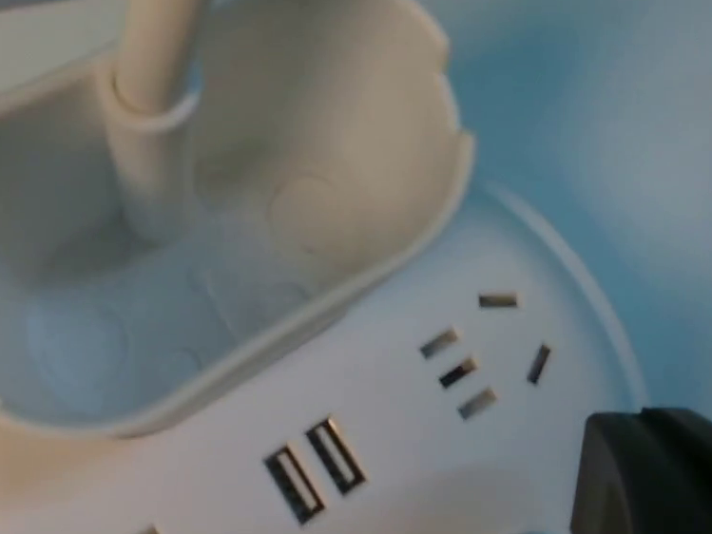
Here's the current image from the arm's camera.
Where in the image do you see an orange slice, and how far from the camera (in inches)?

I can't answer that: there isn't an orange slice in the photo.

How far do you reckon the surface at <85, 370> is from the surface at <196, 355>?

0.7 inches.

For this image, is the camera closer to the surface at <328, 274> or not, when compared with the surface at <548, 43>?

Yes.

Where in the image do you see a cup-shaped holder, and how far from the camera (in inches)?

<181, 231>, 5.9 inches

